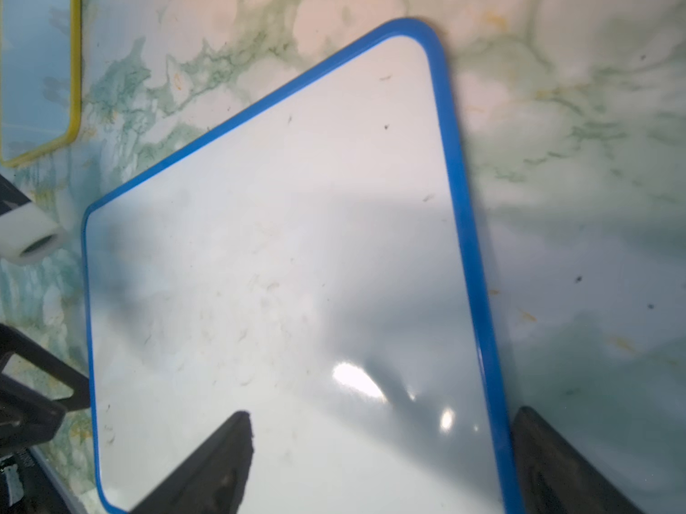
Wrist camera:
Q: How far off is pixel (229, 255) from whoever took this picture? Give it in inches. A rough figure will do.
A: ~7 inches
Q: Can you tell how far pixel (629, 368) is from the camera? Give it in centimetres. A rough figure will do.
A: ~8 centimetres
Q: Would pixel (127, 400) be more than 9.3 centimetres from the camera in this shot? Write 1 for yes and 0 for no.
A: 1
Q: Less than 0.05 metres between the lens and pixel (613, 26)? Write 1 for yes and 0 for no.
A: 0
